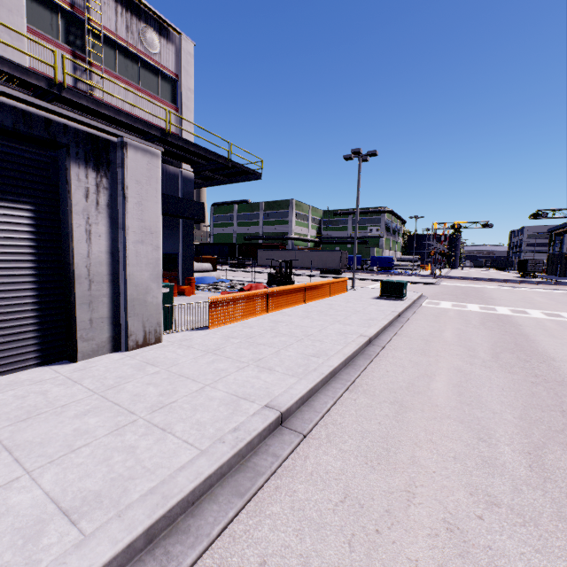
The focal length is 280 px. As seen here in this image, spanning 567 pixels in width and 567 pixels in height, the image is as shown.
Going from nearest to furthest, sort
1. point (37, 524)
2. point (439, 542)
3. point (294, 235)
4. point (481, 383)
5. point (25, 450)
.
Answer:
point (37, 524) → point (439, 542) → point (25, 450) → point (481, 383) → point (294, 235)

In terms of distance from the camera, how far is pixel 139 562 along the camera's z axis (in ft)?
7.68

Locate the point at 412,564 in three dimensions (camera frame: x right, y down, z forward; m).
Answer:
(1.11, 2.43, 2.45)

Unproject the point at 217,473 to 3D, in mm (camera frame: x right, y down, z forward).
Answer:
(-734, 2114, 3154)

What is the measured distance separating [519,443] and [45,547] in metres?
5.68

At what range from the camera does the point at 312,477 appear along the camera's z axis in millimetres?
3383

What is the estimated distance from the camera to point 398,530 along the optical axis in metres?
2.76

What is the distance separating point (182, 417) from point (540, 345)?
1116 centimetres

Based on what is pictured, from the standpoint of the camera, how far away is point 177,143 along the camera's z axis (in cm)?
1320

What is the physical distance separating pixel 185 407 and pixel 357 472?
2.61 m

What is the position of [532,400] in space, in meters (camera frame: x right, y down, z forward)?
(4.82, 2.26, 5.50)

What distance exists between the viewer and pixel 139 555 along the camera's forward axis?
2.38 meters

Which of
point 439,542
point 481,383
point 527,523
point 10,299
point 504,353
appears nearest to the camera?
point 439,542

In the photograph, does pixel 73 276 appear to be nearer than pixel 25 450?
No

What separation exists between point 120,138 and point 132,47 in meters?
12.4

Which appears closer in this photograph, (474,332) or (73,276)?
(73,276)

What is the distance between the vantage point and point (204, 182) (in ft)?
69.4

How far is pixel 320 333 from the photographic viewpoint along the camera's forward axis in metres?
8.85

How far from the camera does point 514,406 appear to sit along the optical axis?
523 cm

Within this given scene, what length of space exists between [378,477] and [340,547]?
41.6 inches

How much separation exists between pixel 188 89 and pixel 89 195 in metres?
14.8

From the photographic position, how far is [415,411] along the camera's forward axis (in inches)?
195
